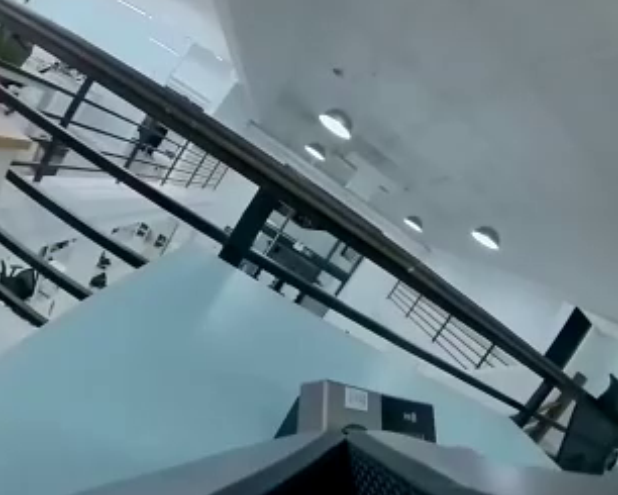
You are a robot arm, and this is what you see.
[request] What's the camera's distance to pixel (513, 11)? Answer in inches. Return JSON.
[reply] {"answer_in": 78.6}
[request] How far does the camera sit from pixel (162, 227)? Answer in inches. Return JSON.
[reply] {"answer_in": 252.7}
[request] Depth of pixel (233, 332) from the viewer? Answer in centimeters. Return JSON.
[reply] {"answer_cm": 43.2}
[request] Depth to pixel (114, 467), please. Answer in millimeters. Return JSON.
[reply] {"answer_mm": 155}
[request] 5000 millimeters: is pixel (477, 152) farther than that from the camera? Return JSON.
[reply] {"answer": false}
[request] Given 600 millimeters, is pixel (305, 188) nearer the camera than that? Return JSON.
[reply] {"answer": false}
